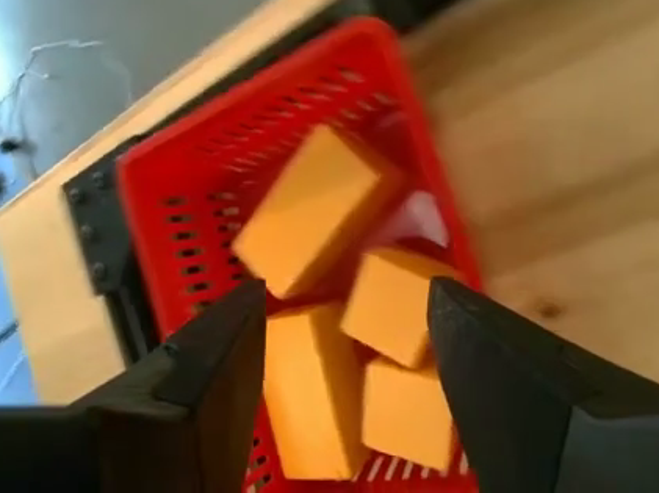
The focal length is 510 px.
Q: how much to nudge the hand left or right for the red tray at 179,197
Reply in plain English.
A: To be in line with the red tray at 179,197, the fingertips should slide 2.5in to the left.
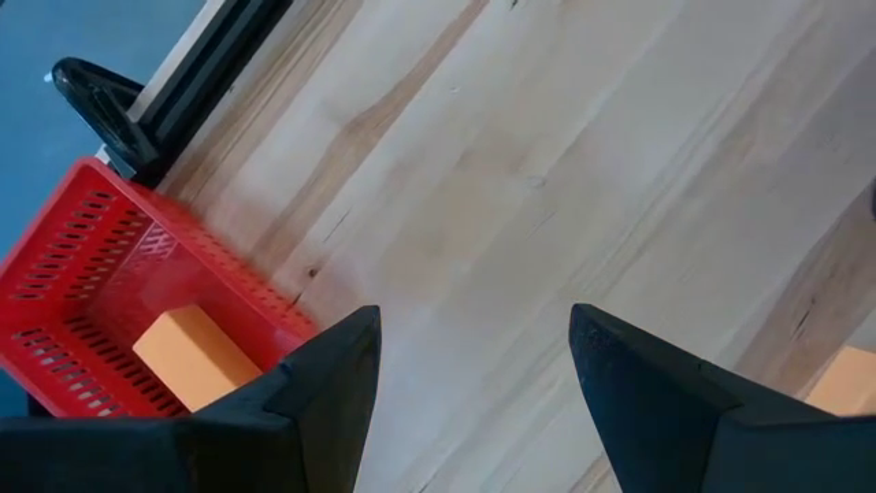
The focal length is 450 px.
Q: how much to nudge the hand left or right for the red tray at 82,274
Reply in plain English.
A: To be in line with the red tray at 82,274, the fingertips should slide 8.7in to the left.
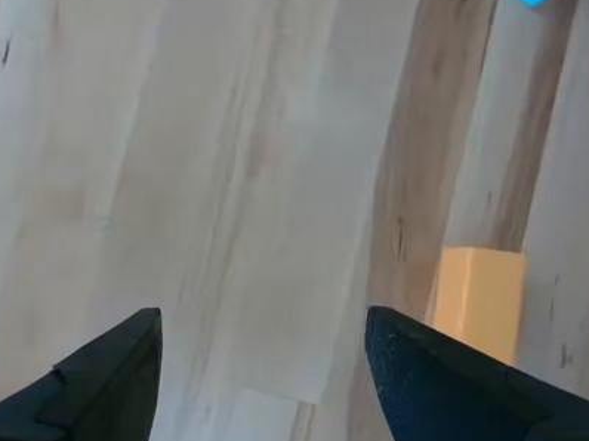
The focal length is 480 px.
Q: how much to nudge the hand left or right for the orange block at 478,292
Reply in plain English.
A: To be in line with the orange block at 478,292, the fingertips should slide 4.4in to the right.
